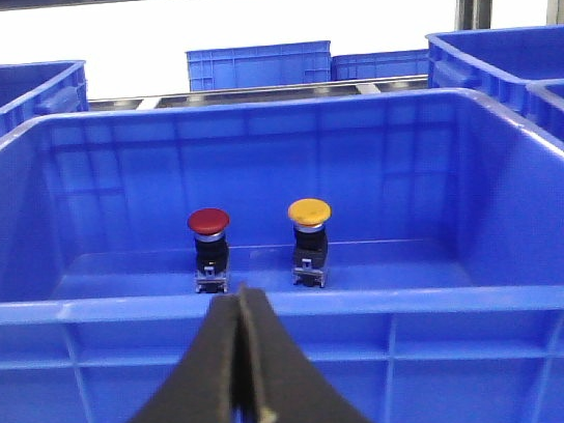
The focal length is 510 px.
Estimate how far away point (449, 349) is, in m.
0.21
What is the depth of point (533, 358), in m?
0.21
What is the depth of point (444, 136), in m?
0.48
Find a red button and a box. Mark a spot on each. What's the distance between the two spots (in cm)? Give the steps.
Red button: at (208, 223), depth ~ 44.7 cm
Box: at (336, 332), depth ~ 21.2 cm
Gap in the image plane ~ 7.2 cm
Depth gap = 44.7 - 21.2 = 23.5 cm
Total distance = sqrt(gap in the image plane**2 + depth gap**2) = sqrt(7.2**2 + 23.5**2) = 24.6 cm
